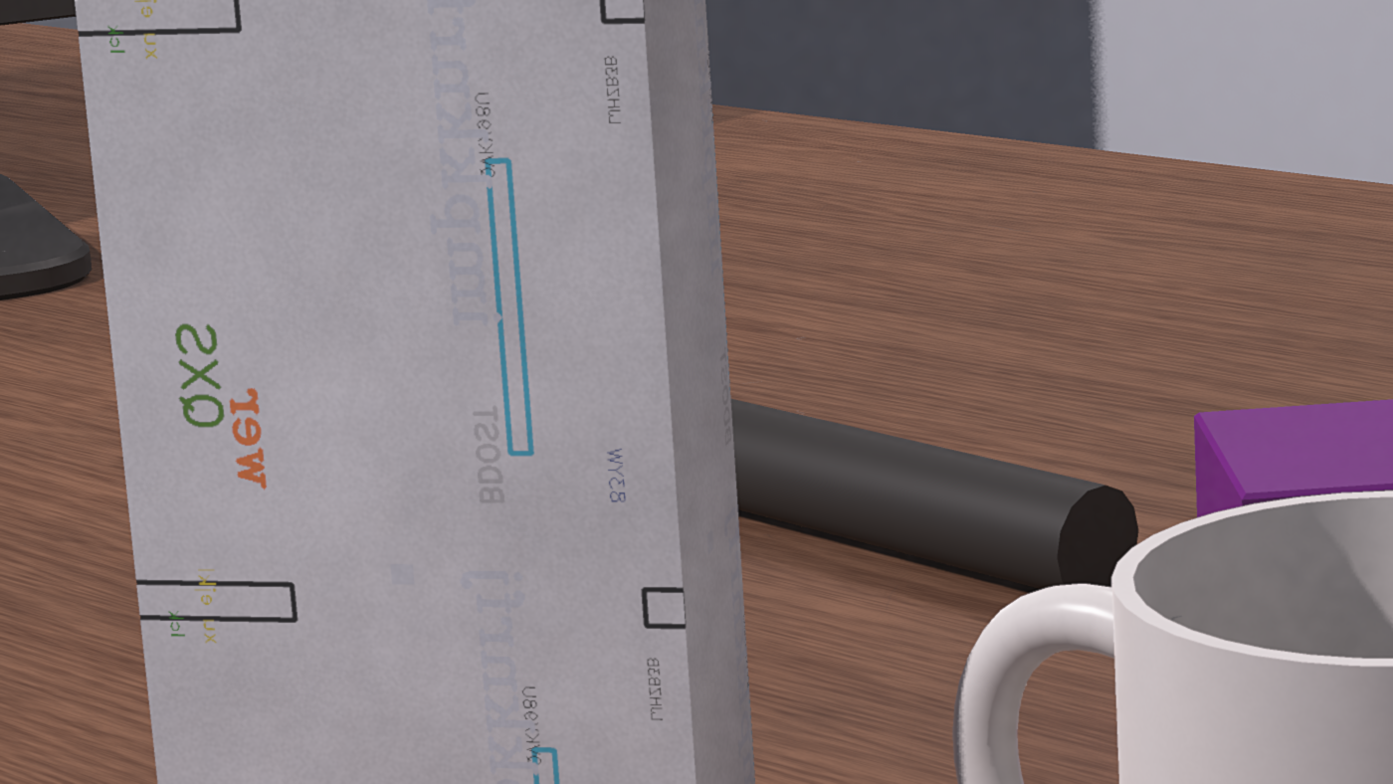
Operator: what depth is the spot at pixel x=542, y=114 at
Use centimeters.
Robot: 55.9
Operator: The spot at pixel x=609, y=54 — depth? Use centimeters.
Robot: 55.4
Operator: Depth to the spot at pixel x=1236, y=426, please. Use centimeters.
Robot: 72.0
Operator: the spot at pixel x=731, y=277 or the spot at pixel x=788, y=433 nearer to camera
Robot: spot at pixel x=788, y=433
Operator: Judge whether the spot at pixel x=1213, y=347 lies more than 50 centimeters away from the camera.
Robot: yes
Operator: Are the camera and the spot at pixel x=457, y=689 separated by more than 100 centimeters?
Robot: no
